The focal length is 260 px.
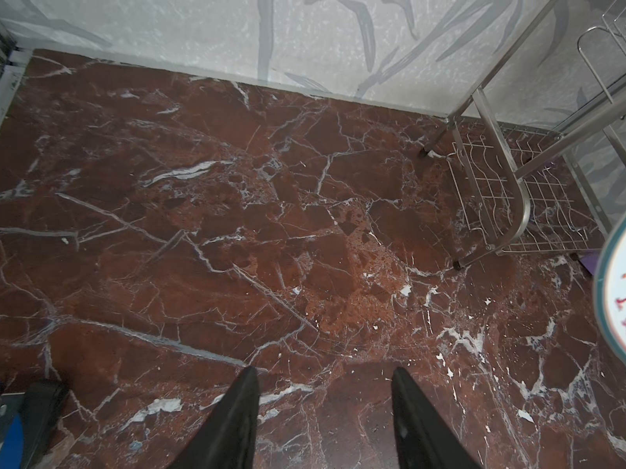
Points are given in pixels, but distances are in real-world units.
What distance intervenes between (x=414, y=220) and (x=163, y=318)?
1.318ft

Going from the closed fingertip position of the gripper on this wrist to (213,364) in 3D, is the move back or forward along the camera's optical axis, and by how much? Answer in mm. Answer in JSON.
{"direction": "forward", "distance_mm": 221}

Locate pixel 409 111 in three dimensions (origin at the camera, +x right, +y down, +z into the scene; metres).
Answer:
(0.216, -0.255, 0.572)

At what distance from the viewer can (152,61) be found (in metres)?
0.462

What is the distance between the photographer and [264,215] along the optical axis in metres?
0.399

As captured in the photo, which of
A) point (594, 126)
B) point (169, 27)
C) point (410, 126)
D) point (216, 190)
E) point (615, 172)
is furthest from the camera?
point (615, 172)

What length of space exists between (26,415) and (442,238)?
1.809 ft

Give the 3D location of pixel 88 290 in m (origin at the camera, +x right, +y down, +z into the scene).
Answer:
(-0.253, 0.059, 0.316)

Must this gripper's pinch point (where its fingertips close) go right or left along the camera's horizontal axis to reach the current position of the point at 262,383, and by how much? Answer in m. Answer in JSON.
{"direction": "left", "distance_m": 0.064}

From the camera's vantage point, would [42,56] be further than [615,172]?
No

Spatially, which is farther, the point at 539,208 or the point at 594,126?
the point at 539,208

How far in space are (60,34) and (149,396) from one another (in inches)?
20.69

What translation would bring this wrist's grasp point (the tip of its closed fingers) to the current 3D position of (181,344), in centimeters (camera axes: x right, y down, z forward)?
(-15.6, 6.8, 22.1)

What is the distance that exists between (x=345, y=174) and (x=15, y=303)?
440 mm

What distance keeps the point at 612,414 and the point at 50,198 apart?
34.74 inches

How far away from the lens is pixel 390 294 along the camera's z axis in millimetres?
399

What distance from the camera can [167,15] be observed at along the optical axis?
1.395 ft

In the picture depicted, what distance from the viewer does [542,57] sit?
1.715 feet

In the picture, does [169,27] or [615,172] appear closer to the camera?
[169,27]

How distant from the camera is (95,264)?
0.327m

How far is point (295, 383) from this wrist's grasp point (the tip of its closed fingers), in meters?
0.263

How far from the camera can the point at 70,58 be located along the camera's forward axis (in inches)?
16.76

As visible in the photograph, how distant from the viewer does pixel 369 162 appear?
48.9cm

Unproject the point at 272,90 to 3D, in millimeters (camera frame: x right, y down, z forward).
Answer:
(-73, -254, 498)

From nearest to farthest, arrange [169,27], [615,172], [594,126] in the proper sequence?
[594,126]
[169,27]
[615,172]

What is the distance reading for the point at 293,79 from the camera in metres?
0.530

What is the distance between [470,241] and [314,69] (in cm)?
43.1
